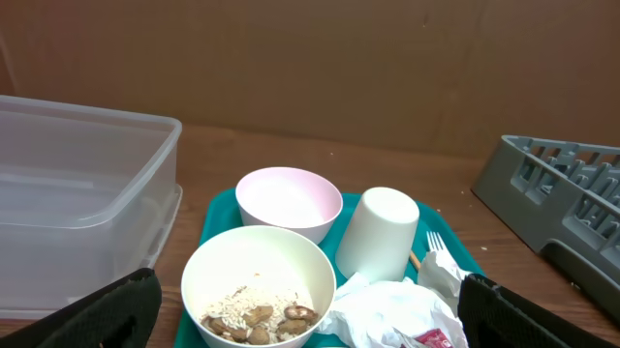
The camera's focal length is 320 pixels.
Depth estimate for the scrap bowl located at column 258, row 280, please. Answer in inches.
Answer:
11.1 in.
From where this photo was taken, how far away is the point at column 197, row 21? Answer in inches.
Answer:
20.2 in.
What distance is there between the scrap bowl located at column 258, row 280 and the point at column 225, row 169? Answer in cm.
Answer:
23.1 cm.
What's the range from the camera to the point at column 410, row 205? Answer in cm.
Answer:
30.2 cm.
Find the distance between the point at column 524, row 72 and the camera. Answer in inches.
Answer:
23.3 in.
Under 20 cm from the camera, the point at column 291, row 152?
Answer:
No.
